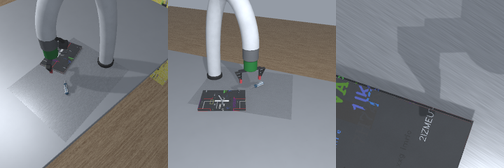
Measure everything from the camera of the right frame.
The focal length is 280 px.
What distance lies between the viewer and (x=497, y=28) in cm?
21.1

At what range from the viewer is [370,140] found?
0.732ft

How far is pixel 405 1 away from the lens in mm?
230

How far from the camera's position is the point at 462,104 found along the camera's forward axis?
218 millimetres

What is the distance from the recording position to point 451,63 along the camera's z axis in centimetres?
22.0

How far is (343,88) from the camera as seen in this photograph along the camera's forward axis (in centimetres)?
22.9

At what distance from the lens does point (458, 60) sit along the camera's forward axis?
219mm

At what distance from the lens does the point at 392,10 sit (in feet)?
0.765
